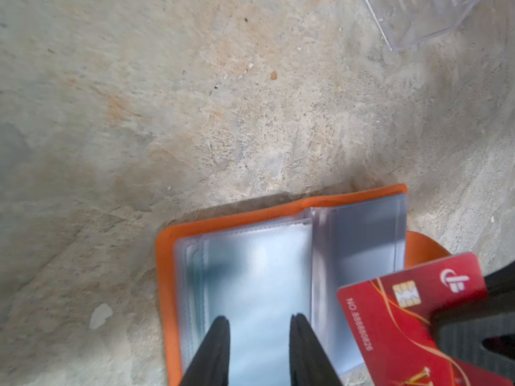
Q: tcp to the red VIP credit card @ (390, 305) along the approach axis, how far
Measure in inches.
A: Still 0.8 inches.
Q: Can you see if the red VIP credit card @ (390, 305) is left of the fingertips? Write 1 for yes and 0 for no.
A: 0
